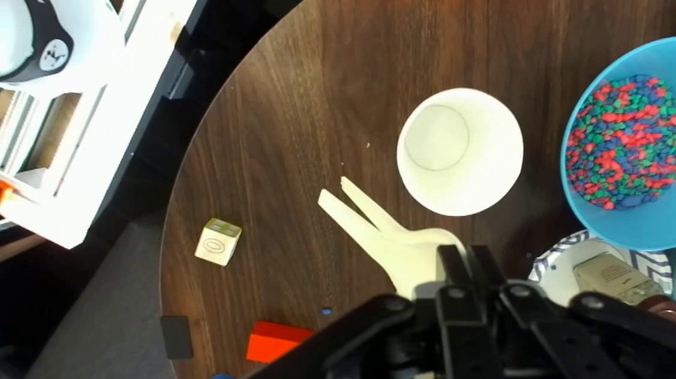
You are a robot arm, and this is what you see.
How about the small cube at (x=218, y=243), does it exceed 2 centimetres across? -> Yes.
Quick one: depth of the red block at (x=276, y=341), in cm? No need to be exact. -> It's about 44 centimetres away.
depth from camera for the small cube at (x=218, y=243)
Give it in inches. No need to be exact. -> 16 inches or so.
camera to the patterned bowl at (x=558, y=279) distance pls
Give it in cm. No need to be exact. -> The patterned bowl at (x=558, y=279) sits about 46 centimetres away.
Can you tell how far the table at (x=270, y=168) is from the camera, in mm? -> Estimated at 417 millimetres.
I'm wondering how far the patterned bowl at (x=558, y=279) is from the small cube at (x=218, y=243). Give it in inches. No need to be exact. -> About 13 inches apart.
